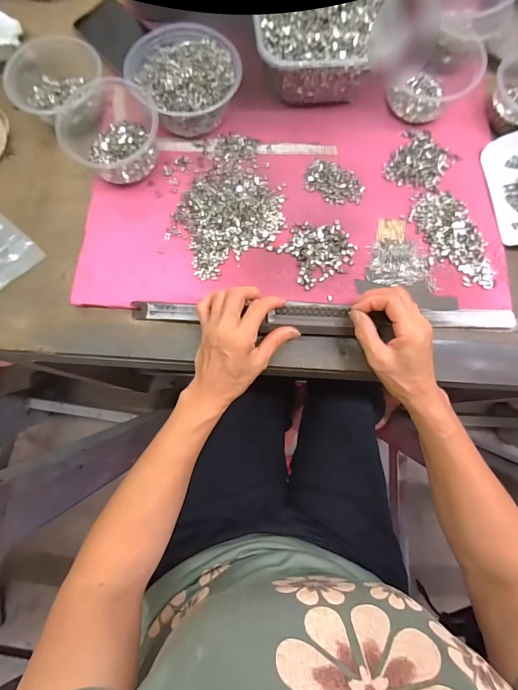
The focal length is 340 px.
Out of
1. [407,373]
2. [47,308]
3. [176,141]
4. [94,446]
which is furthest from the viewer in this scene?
[94,446]

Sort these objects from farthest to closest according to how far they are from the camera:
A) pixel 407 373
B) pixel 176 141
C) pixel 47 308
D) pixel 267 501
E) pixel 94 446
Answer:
pixel 94 446 → pixel 267 501 → pixel 176 141 → pixel 47 308 → pixel 407 373

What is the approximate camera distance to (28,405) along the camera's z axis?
87.4 centimetres

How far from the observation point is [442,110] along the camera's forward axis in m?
0.455

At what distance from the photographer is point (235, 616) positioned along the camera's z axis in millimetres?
260

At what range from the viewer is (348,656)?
23.7 cm

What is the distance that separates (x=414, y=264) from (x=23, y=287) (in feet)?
1.559

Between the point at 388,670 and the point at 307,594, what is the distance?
0.075m

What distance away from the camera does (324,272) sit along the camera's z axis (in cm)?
41.5

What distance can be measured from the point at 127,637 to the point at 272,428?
1.103ft

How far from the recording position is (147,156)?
0.422 m

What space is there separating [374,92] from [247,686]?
636mm

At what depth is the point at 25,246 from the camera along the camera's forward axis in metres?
0.425

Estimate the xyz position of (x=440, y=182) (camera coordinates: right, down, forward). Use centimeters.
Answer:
(23.5, -21.1, 44.4)

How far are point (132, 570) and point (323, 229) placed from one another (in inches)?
16.49

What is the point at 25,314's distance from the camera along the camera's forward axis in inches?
15.90

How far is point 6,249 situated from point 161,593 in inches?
18.17

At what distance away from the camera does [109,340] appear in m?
0.406

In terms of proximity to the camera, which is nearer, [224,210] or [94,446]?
[224,210]

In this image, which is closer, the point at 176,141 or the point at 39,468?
the point at 176,141

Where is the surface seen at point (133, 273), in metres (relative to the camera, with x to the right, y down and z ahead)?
(-0.152, -0.087, 0.414)

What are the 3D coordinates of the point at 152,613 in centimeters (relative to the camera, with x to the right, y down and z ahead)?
(-12.4, 31.4, 39.9)

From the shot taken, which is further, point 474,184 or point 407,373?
point 474,184
